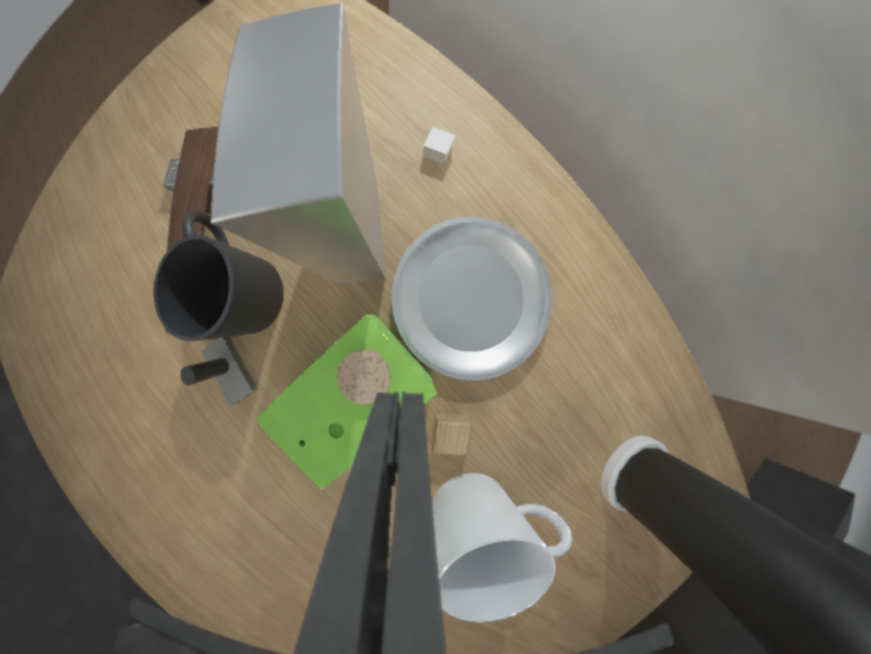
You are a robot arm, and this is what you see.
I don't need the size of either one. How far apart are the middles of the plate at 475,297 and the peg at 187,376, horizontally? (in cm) 24
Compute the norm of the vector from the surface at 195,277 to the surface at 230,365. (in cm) 9
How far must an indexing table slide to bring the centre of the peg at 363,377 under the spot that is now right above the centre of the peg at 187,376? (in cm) 15
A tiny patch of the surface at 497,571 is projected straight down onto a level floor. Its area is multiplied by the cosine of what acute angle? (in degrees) 86
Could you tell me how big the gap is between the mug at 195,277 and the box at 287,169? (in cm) 5
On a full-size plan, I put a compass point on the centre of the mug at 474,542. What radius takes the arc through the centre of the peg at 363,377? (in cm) 17
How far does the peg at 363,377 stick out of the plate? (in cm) 1
